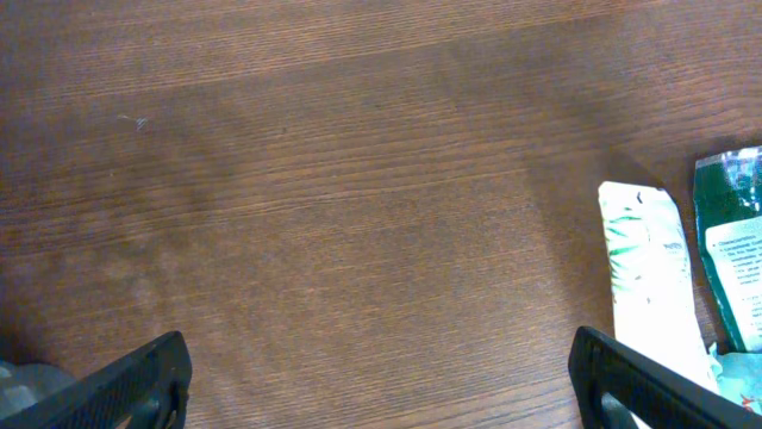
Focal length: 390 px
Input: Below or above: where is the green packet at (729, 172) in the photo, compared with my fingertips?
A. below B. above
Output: B
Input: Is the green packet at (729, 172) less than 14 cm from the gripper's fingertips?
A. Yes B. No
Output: B
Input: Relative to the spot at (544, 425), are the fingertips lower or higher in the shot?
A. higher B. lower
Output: A
